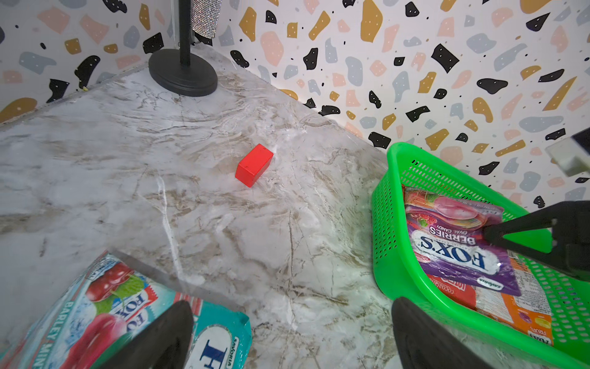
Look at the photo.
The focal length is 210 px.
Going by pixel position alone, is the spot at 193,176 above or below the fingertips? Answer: above
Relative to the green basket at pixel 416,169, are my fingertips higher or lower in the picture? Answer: lower
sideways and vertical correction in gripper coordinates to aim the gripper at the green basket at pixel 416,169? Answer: right 224 mm and down 46 mm
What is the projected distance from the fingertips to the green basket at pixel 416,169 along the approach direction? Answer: about 285 mm
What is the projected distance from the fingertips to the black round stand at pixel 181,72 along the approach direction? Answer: about 338 mm
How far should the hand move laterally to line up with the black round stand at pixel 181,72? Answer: left 187 mm
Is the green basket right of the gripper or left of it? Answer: right
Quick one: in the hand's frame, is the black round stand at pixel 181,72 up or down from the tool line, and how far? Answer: up 99 mm
